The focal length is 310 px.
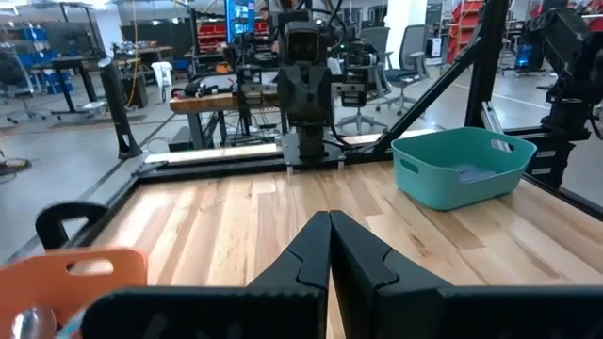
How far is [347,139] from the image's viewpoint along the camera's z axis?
756 mm

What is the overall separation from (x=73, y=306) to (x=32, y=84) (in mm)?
5962

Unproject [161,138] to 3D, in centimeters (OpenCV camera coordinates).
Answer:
(-163.9, -38.5, 351.1)

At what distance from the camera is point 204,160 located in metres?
0.68

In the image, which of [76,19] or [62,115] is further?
[62,115]

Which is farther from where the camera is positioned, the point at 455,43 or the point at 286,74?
the point at 455,43

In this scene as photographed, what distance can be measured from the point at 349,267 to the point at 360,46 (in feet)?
5.34

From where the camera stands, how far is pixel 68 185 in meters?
2.72

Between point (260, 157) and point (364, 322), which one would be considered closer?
point (364, 322)

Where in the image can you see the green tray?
(462, 165)

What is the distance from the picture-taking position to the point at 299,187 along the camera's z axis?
0.57 meters

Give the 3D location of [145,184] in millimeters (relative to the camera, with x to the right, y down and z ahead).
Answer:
(-328, 25, 630)

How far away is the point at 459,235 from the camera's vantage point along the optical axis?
414 mm

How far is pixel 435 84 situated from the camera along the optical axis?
63.2 centimetres

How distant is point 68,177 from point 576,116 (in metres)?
3.61

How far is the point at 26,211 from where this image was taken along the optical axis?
232.1 centimetres

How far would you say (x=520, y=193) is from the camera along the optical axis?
0.50 m

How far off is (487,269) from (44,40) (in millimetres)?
5725
